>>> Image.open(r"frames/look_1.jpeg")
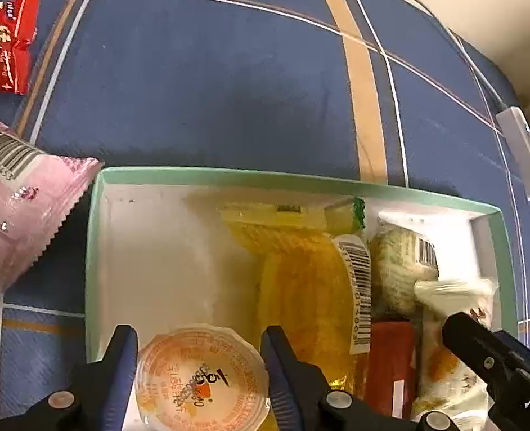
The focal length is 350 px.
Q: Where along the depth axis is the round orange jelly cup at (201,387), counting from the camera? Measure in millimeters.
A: 97 mm
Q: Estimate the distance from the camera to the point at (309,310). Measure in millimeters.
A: 125 mm
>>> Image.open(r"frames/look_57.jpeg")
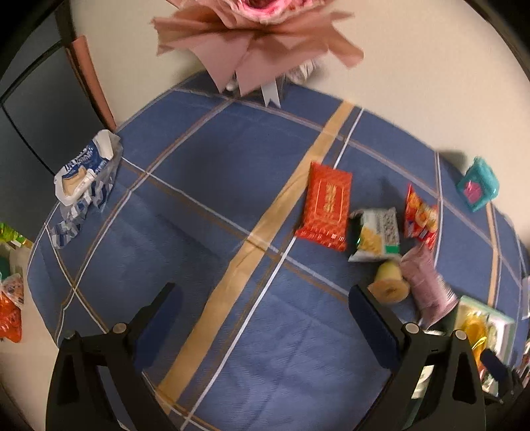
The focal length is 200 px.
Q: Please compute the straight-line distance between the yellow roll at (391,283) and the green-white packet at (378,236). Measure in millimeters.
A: 57 mm
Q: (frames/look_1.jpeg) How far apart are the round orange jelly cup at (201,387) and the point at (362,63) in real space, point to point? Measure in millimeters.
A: 259 mm
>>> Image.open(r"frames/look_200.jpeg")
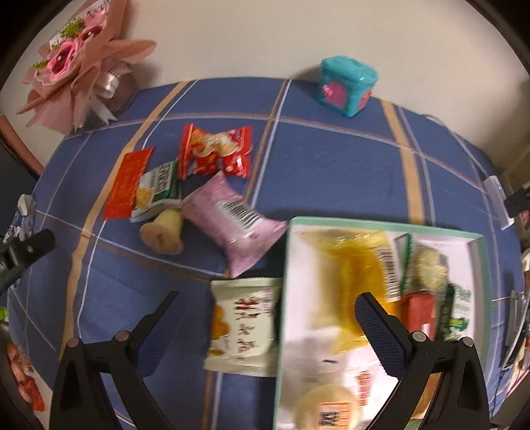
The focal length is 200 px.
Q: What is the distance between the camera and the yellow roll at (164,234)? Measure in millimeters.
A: 173 mm
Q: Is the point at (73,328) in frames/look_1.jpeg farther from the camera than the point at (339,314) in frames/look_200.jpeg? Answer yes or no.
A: no
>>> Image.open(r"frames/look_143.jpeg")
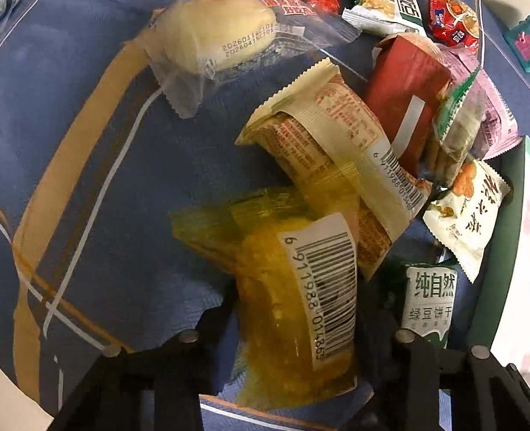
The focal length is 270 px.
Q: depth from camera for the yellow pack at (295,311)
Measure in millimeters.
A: 79 mm
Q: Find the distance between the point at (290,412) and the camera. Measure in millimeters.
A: 121 mm
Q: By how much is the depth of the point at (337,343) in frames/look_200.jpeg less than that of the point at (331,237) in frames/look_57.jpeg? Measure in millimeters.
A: 60 mm
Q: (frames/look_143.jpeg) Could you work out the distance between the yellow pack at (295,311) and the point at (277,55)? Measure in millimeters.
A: 122 mm
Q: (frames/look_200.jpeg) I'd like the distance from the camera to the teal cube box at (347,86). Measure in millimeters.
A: 222 mm
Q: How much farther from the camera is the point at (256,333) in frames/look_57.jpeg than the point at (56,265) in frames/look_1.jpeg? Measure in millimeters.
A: 54 mm
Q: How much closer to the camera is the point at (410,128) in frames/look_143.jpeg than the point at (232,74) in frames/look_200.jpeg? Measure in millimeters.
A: 208 mm
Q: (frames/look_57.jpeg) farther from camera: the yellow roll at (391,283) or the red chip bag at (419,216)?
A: the red chip bag
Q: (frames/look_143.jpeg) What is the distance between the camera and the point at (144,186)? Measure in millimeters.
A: 122 mm
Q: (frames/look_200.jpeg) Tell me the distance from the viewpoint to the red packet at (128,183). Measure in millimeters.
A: 220 mm
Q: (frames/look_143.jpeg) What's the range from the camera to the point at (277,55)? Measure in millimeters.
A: 121 mm
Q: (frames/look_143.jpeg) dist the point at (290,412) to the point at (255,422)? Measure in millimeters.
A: 22 mm
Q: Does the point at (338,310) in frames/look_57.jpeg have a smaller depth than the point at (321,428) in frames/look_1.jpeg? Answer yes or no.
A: no
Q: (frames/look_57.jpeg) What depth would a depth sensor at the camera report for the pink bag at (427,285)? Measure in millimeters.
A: 168 mm
